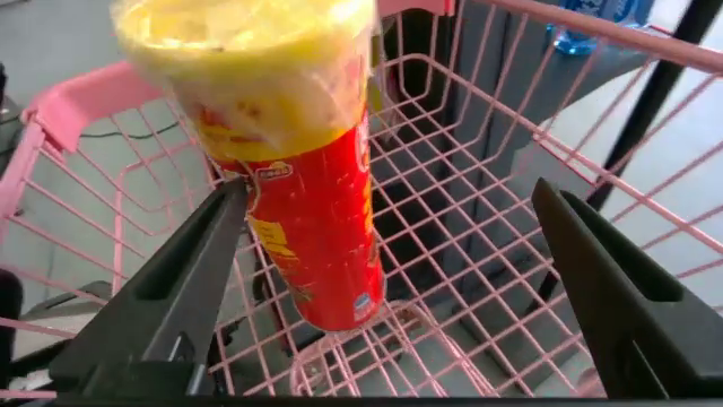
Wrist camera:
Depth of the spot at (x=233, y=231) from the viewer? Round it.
11 cm.
